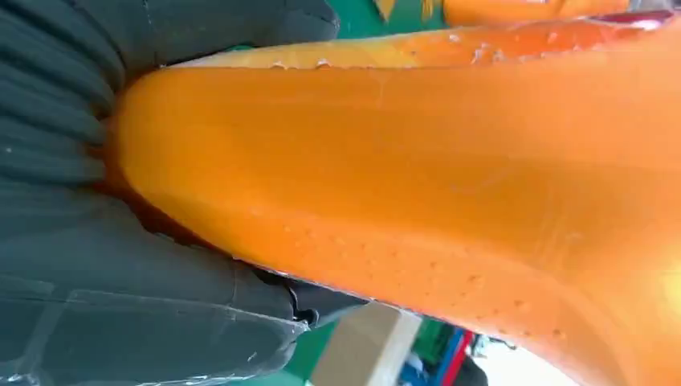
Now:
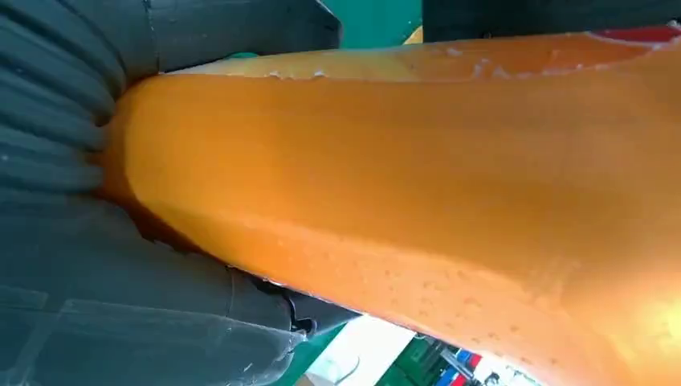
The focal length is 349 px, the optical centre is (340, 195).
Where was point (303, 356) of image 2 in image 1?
hidden
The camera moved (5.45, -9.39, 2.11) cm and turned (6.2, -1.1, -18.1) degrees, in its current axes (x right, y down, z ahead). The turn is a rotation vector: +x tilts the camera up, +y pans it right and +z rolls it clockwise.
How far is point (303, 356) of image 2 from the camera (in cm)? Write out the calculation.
Same point in image 1: hidden, so can't triangulate
Depth ≈ 60.4 cm
